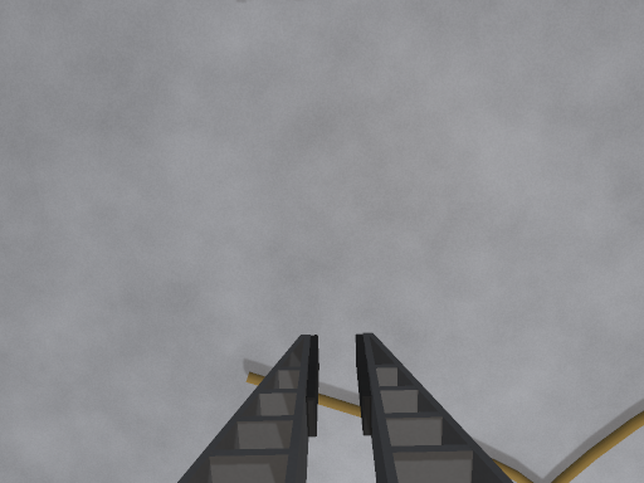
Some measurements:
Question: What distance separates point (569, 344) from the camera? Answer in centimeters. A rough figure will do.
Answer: 22 centimeters from the camera.

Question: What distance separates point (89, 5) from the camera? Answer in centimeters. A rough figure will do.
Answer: 19 centimeters from the camera.

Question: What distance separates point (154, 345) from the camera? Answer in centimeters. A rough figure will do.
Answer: 22 centimeters from the camera.

